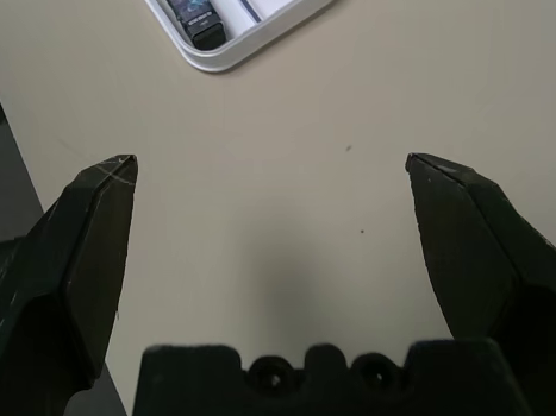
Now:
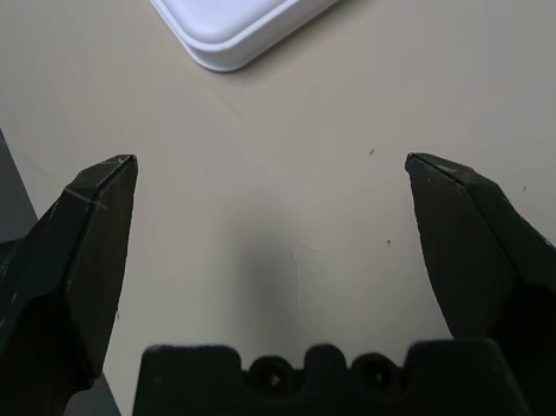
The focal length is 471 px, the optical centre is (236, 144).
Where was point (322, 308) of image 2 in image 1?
[306, 291]
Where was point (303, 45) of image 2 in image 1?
[290, 47]
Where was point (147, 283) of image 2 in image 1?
[144, 268]
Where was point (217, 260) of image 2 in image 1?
[209, 247]
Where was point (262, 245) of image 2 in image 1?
[251, 233]
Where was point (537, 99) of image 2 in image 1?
[511, 95]
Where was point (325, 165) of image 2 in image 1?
[310, 159]
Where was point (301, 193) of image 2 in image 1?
[288, 184]
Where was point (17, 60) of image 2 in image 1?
[26, 63]
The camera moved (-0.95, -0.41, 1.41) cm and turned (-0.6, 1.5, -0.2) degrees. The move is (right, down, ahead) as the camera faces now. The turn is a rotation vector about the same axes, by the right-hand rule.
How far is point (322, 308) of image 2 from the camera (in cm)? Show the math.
Same point in image 1: (306, 291)
Lens distortion: small
With the camera's turn undone = (306, 291) rotated by (0.6, -1.5, 0.2) degrees = (293, 285)
Disparity in x = 293 - 322 = -29 px
Pixels from centre = 293 - 236 = 57 px
Depth = (focal length × move right - pixels from centre × move ahead) / disparity = (471 × (-0.95) - 57 × 1.41) / (-29) = (-447.45 - 80.37) / (-29) = -527.82 / (-29) = 18.2 cm
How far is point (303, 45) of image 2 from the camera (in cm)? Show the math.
Same point in image 1: (290, 47)
Lens distortion: small
With the camera's turn undone = (290, 47) rotated by (0.6, -1.5, 0.2) degrees = (278, 42)
Disparity in x = 278 - 303 = -25 px
Pixels from centre = 278 - 236 = 42 px
Depth = (focal length × move right - pixels from centre × move ahead) / disparity = (471 × (-0.95) - 42 × 1.41) / (-25) = (-447.45 - 59.22) / (-25) = -506.67 / (-25) = 20.3 cm
